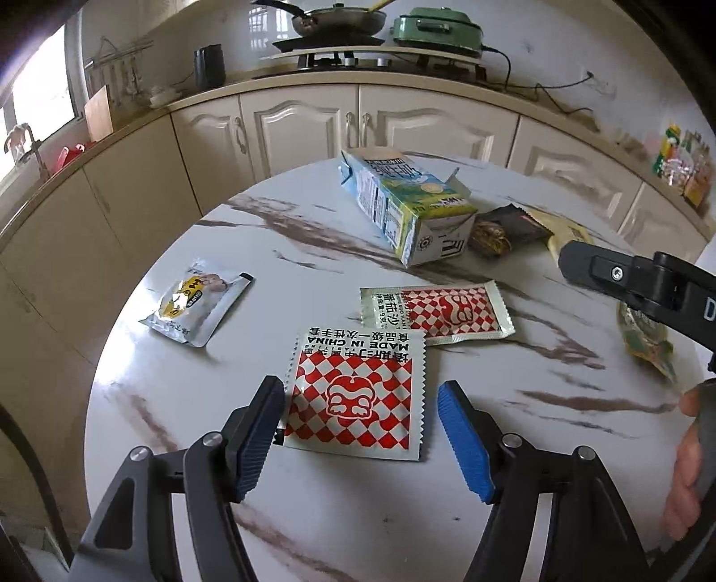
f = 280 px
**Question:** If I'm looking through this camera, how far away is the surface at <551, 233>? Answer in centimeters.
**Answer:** approx. 21.8 centimeters

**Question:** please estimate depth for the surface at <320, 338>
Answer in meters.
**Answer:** approx. 0.147 meters

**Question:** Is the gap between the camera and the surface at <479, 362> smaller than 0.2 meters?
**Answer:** yes

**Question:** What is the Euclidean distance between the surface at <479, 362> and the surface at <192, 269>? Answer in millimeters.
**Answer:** approx. 207 millimeters

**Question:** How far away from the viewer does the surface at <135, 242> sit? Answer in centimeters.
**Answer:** approx. 84.3 centimeters

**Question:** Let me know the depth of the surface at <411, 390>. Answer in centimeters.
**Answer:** approx. 13.0 centimeters

